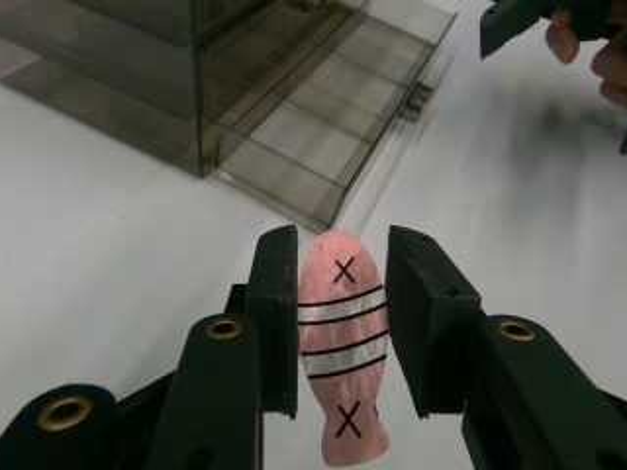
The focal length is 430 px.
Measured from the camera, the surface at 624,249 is 23.9 centimetres away.
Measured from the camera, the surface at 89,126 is 22.1 centimetres away.
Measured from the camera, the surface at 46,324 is 15.7 centimetres away.
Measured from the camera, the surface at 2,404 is 13.9 centimetres away.
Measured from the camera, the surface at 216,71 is 17.9 centimetres away.
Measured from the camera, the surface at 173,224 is 19.4 centimetres away.
